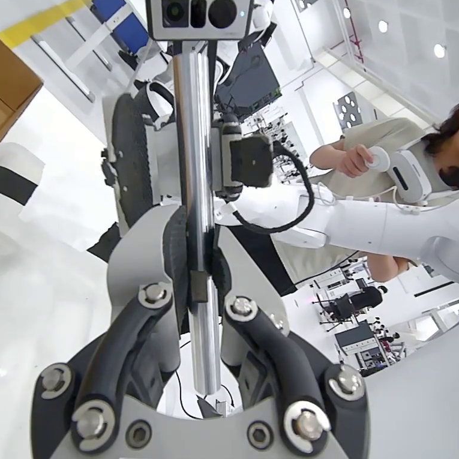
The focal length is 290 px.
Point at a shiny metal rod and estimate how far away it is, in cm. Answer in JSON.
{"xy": [189, 66], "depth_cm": 10.9}
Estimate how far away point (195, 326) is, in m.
0.134
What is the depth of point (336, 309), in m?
4.633
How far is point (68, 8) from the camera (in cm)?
232.0
